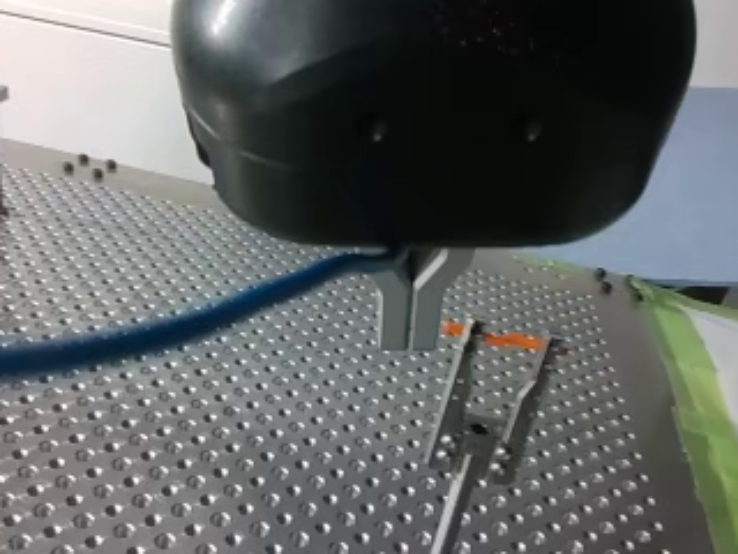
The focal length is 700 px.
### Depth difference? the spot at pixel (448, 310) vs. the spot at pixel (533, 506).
18.3 centimeters more distance.

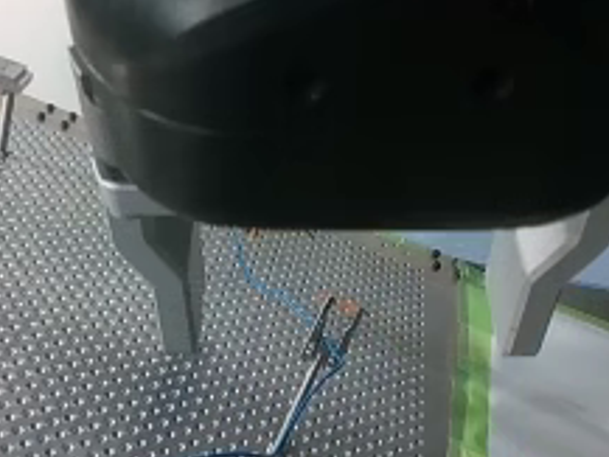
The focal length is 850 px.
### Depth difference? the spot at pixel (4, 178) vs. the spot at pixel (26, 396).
25.5 centimeters more distance.

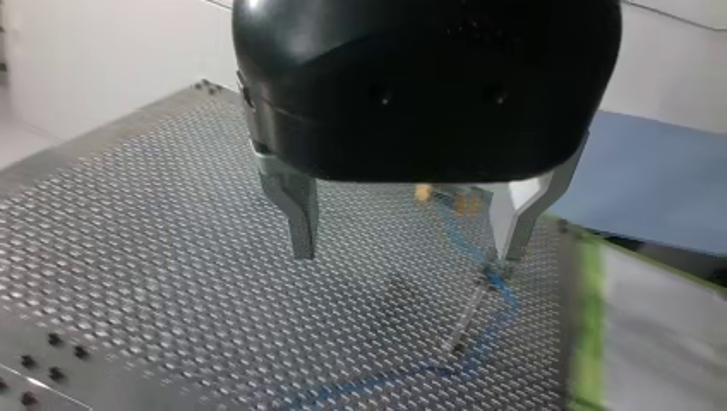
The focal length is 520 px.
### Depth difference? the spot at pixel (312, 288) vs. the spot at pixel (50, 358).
17.5 centimeters more distance.

